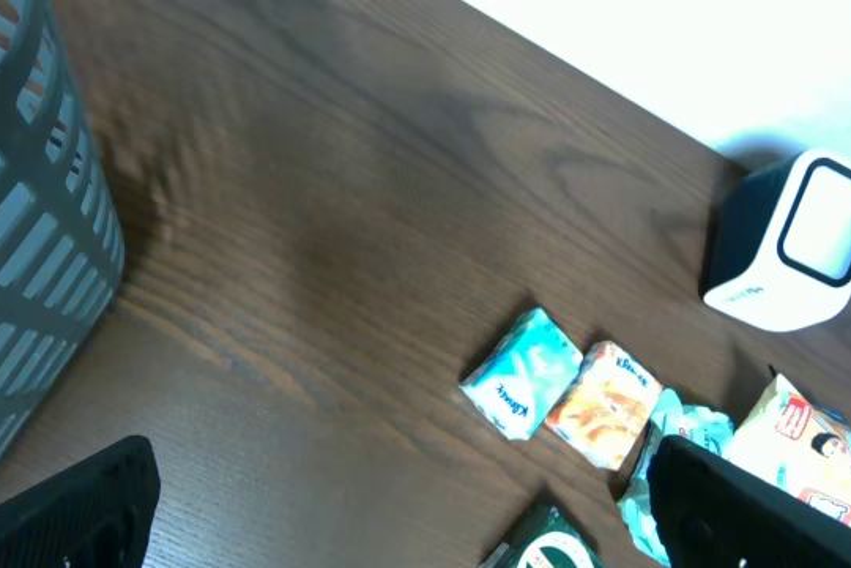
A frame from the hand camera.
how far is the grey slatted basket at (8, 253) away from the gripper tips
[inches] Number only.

6

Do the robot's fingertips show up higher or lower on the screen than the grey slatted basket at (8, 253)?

lower

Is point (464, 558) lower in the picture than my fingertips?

yes

